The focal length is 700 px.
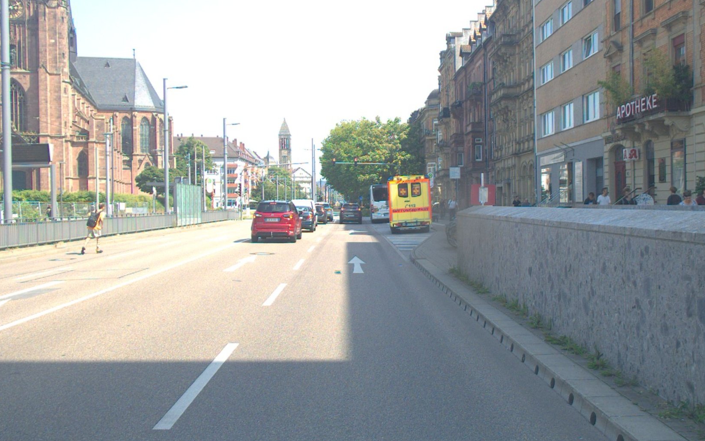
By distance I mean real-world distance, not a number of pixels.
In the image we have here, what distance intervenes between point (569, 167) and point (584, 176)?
9.99ft

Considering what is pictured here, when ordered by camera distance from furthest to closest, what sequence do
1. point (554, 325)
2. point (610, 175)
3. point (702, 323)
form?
point (610, 175) → point (554, 325) → point (702, 323)

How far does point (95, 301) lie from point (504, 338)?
6.63 m

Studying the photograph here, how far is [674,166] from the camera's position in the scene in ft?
93.0

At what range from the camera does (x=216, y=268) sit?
16804mm

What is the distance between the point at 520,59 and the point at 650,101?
2686 cm

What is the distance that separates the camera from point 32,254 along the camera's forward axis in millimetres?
23838

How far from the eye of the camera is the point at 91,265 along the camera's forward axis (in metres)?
18.9

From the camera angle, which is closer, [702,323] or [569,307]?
[702,323]

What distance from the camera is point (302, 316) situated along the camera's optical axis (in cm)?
983

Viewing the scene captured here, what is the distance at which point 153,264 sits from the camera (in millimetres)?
18369

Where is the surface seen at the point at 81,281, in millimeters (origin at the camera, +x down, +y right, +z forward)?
(1198, -5602, 14657)

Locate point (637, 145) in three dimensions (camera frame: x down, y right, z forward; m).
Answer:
(-3.31, 13.20, 31.67)

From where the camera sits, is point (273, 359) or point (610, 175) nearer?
point (273, 359)

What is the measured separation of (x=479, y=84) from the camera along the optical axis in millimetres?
66522

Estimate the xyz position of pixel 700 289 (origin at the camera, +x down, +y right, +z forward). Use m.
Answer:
(0.44, 2.30, 4.52)

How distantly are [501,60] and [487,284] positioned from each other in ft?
157

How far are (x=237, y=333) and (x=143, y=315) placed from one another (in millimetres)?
2009

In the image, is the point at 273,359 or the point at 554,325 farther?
the point at 554,325

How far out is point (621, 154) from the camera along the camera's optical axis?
1345 inches

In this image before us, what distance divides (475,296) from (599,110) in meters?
28.5

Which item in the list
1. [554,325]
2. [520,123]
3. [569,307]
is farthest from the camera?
[520,123]

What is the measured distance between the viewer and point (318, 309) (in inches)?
416
